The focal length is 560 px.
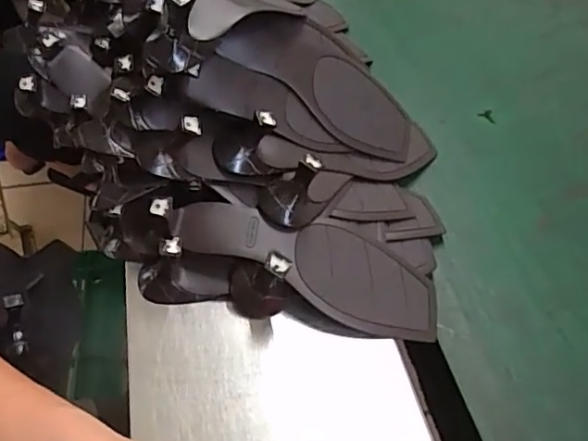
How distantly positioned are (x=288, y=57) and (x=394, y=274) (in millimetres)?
209

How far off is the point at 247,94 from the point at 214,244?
0.133 m

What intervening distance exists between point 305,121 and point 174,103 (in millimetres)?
119

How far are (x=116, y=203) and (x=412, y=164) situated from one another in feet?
0.938

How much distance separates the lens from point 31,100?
51.1 centimetres

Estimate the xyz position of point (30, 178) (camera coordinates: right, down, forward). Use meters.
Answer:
(-0.826, -0.130, 1.614)

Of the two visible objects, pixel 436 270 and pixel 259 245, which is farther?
pixel 436 270

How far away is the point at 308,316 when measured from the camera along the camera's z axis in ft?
1.427

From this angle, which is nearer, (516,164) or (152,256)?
(152,256)

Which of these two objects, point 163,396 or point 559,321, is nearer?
point 163,396

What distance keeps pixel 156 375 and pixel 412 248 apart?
23.5 centimetres

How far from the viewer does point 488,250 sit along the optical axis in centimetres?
51.8

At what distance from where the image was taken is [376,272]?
45.8 cm

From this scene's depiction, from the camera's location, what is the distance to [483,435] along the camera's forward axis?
1.353 ft

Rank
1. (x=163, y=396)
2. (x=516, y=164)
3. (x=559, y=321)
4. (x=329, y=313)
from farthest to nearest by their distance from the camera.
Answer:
(x=516, y=164) > (x=559, y=321) > (x=329, y=313) > (x=163, y=396)

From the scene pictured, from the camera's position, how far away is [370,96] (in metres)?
0.547

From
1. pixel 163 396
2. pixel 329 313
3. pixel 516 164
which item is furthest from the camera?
pixel 516 164

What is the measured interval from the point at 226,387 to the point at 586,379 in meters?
0.258

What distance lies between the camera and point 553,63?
2.372ft

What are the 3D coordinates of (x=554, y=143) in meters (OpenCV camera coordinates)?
(0.253, -0.080, 0.607)

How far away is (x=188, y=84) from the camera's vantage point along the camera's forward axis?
0.447m

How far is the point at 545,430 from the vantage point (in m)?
0.420

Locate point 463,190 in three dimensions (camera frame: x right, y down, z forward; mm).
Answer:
(154, -30, 560)
